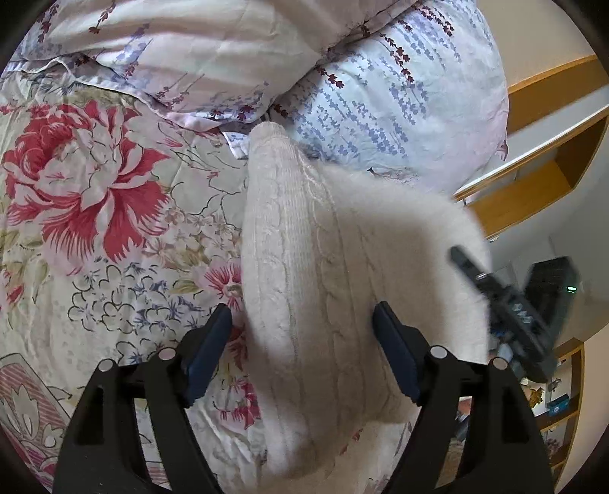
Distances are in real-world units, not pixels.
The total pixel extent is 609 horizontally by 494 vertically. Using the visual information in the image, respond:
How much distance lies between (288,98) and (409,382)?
256 mm

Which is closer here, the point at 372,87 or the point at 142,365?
the point at 142,365

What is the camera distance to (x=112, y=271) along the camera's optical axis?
0.261ft

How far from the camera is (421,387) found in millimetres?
61

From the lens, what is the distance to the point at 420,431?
4.1cm

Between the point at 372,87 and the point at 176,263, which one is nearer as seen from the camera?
the point at 176,263

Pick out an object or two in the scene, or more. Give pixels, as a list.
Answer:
- cream cable-knit sweater (300, 273)
- floral bedspread (94, 228)

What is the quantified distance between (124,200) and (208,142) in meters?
0.090

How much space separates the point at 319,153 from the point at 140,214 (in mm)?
211

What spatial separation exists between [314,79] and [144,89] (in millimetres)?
165

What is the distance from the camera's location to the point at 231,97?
0.485 feet

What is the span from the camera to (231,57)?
114 mm

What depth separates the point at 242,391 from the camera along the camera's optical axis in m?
0.106

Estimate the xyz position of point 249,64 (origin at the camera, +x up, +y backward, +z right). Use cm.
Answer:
(13.2, -12.6, -3.9)

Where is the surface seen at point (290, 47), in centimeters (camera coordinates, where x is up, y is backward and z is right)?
(15.9, -13.4, -1.0)

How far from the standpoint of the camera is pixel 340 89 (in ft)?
0.653

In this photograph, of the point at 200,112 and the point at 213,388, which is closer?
the point at 213,388

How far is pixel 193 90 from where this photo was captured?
4.90 inches
